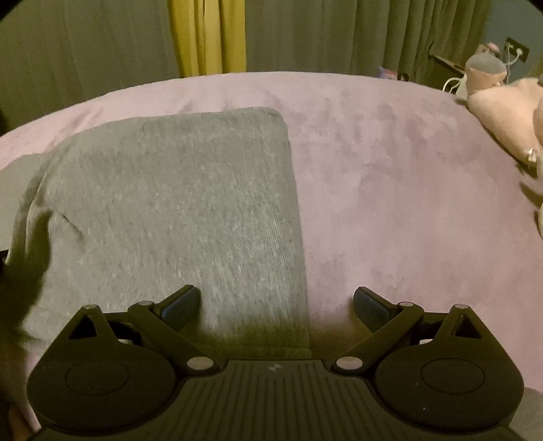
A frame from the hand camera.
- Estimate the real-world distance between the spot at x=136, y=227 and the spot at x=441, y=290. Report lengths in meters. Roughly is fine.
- 0.25 m.
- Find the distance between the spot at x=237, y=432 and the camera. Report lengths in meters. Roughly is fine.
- 0.04 m.
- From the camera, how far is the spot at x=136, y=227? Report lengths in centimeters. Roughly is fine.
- 16 cm.
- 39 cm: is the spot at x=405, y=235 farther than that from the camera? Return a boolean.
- False
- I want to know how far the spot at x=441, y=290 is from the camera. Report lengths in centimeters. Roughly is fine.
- 18 cm.
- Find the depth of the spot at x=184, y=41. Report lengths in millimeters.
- 804 mm.
